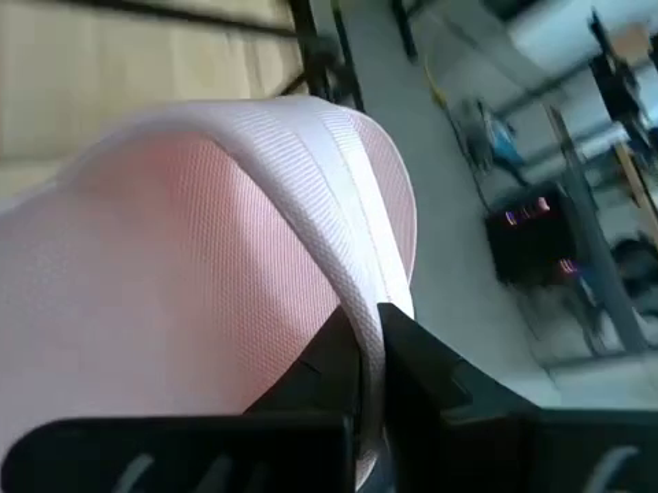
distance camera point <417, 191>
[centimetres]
Roughly 250.8 centimetres.
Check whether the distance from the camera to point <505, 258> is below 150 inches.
yes
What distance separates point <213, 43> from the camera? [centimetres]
Maybe 47.6 centimetres.
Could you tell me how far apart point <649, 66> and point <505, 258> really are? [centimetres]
Approximately 139.6 centimetres.
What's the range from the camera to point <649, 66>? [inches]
Depth: 102.7 inches.
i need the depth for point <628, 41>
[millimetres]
About 2670 millimetres.
